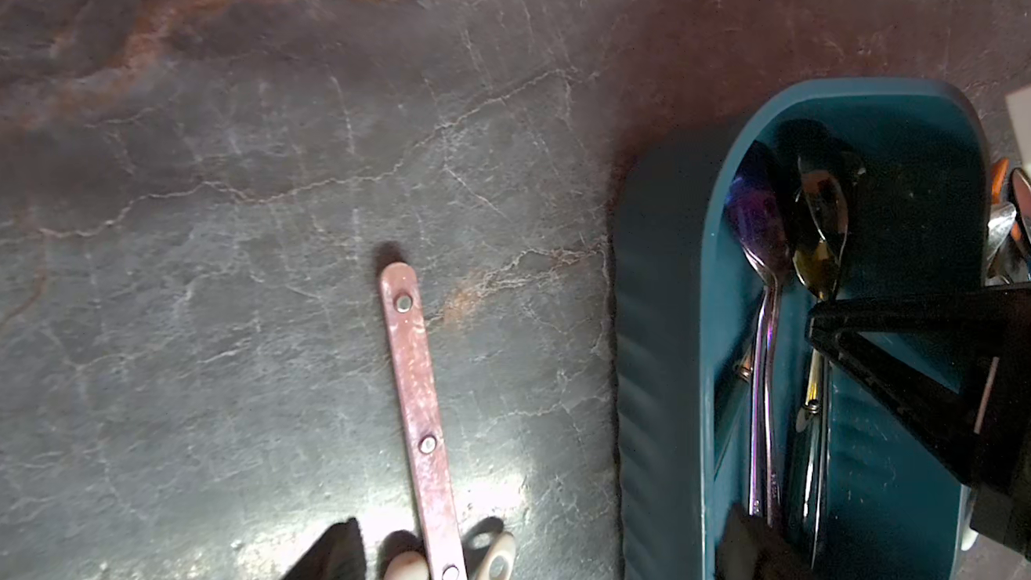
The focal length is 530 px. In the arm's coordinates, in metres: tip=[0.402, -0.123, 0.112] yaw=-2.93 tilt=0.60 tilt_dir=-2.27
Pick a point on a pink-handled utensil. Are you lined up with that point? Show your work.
Pink-handled utensil: at (419, 399)
Where the gripper would land if it went straight down: (417, 383)
Offset right in the image ≈ 0.000 m
Offset up in the image ≈ -0.005 m
Image right, in the arm's axes = (cos(yaw), sin(yaw)) = (cos(-2.93), sin(-2.93)) = (-0.978, -0.210)
Image up, in the arm's axes = (-sin(yaw), cos(yaw)) = (0.210, -0.978)
Move = offset right * image right + offset up * image up = 0.000 * (-0.978, -0.210) + (-0.005) * (0.210, -0.978) = (-0.001, 0.005) m
Target = tip + move = (0.402, -0.123) + (-0.001, 0.005) = (0.401, -0.118) m
Distance to move = sqrt((-0.001)^2 + 0.005^2) = 0.005 m
Lined up (within 0.02 m)? 0.005 < 0.02, so yes
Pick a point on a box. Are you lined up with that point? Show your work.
Box: at (662, 399)
Where the gripper would land if it went straight down: (417, 383)
Offset right in the image ≈ 0.077 m
Offset up in the image ≈ -0.009 m
Image right, in the arm's axes = (cos(yaw), sin(yaw)) = (cos(-2.93), sin(-2.93)) = (-0.978, -0.210)
Image up, in the arm's axes = (-sin(yaw), cos(yaw)) = (0.210, -0.978)
Move = offset right * image right + offset up * image up = 0.077 * (-0.978, -0.210) + (-0.009) * (0.210, -0.978) = (-0.077, -0.007) m
Target = tip + move = (0.402, -0.123) + (-0.077, -0.007) = (0.325, -0.130) m
Distance to move = sqrt((-0.077)^2 + (-0.007)^2) = 0.077 m
Lined up (within 0.02 m)? 0.077 >= 0.02, so no
